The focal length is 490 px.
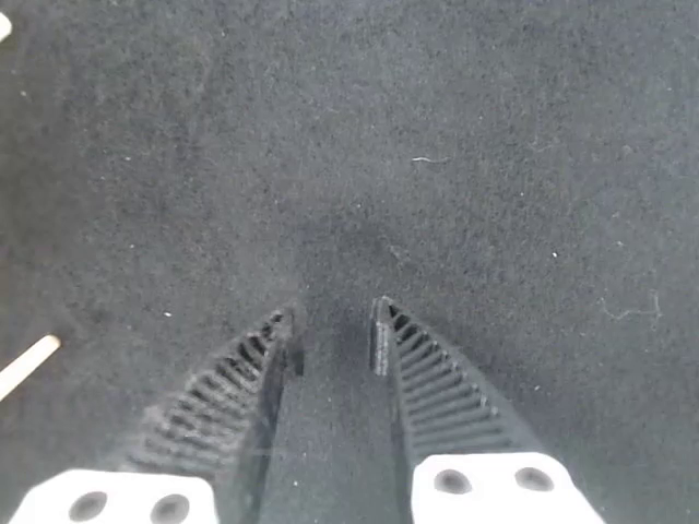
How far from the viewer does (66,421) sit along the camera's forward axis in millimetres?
133

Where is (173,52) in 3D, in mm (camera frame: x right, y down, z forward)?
(-46, -55, 134)

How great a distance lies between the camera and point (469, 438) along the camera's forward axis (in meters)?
0.087

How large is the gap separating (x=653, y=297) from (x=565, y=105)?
62mm

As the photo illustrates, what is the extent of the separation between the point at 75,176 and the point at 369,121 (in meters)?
0.081

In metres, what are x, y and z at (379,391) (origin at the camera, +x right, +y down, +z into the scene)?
(0.010, 0.039, 0.140)

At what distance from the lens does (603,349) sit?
14.6cm

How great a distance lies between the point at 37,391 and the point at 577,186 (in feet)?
0.526

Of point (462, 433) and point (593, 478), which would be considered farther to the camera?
point (593, 478)

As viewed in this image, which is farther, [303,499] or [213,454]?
[303,499]

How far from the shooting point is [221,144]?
13.6 centimetres

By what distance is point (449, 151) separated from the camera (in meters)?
0.141

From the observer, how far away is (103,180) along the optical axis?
133 millimetres

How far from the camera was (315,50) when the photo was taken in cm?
13.7

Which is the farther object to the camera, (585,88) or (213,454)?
(585,88)

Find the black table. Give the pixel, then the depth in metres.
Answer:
(492, 131), 0.142 metres

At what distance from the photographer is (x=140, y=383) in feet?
0.442
